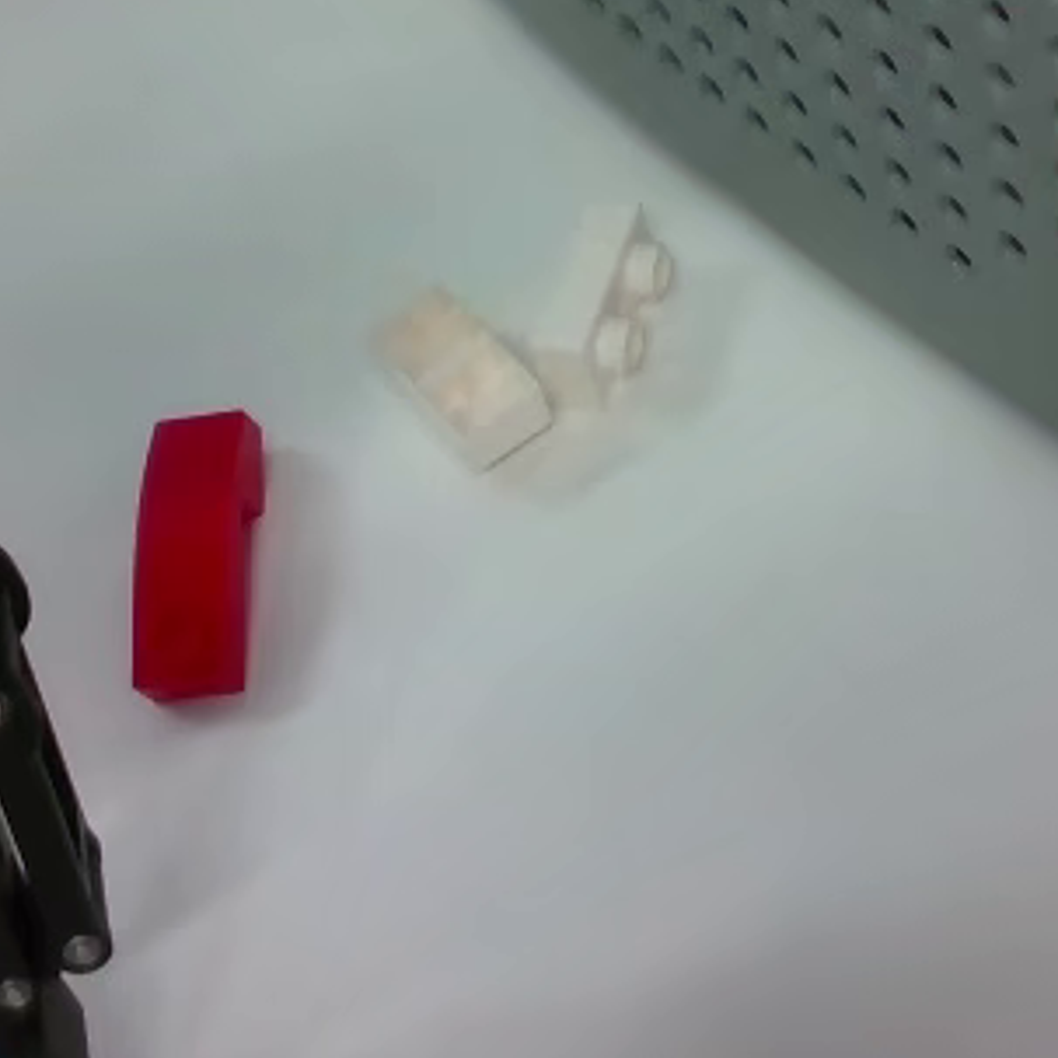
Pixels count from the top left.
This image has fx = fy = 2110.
**Estimate the pale block seen at (466, 378)'s real width, not how big it looks in the image.**
1.7 cm

**Verify: width of the red block seen at (197, 556) > 3 cm? Reply YES or NO.**
NO

**What is the true length of the red block seen at (197, 556), not its size in pixels?**
4.7 cm

**Using depth, how far is the pale block seen at (466, 378) from the red block seen at (197, 556)?**
5.2 cm

